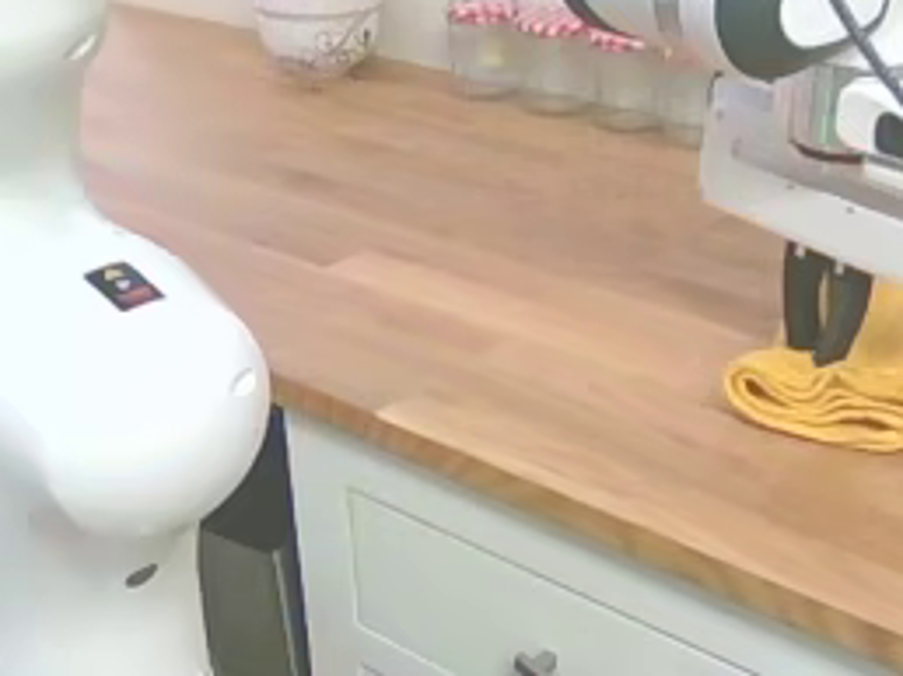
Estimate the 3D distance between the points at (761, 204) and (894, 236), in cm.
9.9
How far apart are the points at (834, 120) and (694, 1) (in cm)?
12.7
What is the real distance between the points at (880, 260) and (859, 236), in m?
0.019
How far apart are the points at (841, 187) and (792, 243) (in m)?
0.060
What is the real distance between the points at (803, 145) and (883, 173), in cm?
5.7
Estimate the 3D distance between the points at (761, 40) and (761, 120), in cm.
16.0
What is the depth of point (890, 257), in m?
0.787
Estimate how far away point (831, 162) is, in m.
0.782
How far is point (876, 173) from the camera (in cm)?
76.0
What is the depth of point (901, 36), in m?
0.730
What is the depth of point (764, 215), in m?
0.851
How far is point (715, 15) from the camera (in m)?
0.663
